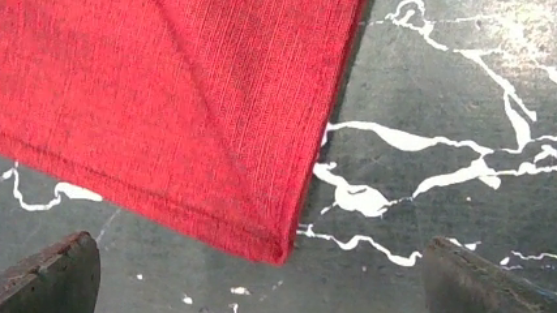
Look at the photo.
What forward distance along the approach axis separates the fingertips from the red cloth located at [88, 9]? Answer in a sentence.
The remaining forward travel before the fingers are even with the red cloth is 114 mm.
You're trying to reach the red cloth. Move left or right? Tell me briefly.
The red cloth lies to the gripper's left.
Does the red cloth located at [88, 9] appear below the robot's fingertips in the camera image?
No.
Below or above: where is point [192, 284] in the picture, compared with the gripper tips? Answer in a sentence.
Point [192, 284] appears below the gripper tips in the picture.
